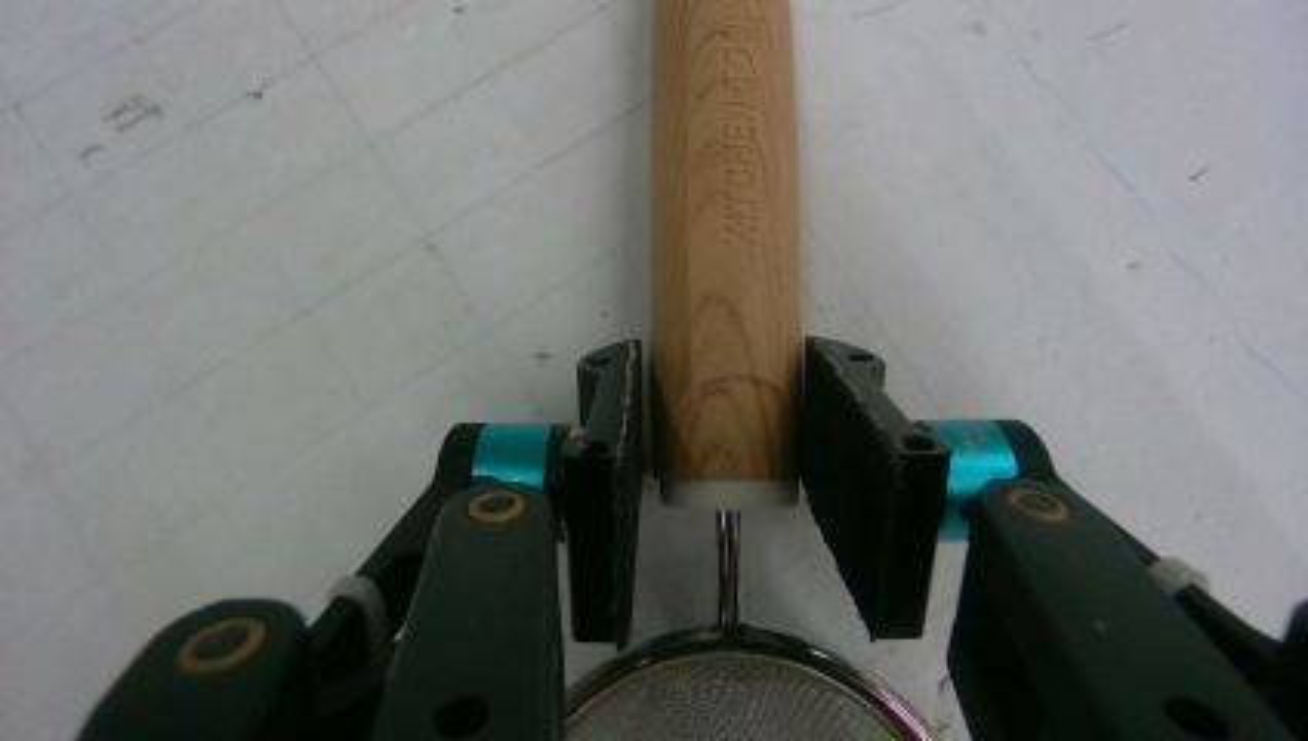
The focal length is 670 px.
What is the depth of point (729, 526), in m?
0.091
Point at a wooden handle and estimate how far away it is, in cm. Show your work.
Location: (723, 353)
Edge pixels: (655, 254), (797, 254)
Span in the image = 797 - 655 = 142 px
True span: about 1.9 cm
Distance from the camera = focal length * true span / span in the image = 670 * 1.9 / 142 = 9.0 cm
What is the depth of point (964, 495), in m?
0.073
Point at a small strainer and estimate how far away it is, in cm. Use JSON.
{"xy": [729, 680], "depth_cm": 8.6}
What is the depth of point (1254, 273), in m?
0.117
